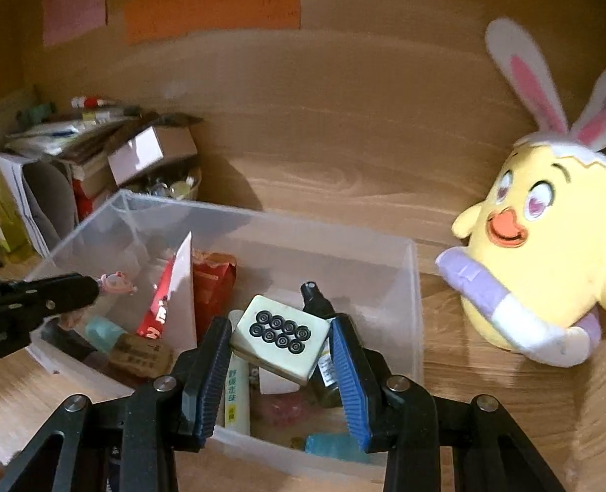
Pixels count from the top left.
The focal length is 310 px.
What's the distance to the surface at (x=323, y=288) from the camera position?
About 260 mm
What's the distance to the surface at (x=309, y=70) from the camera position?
About 255 mm
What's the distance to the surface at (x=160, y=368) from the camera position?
About 167 mm
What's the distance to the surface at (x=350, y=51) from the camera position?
About 236 mm
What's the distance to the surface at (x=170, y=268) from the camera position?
About 239 mm
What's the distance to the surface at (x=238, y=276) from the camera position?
About 270 mm
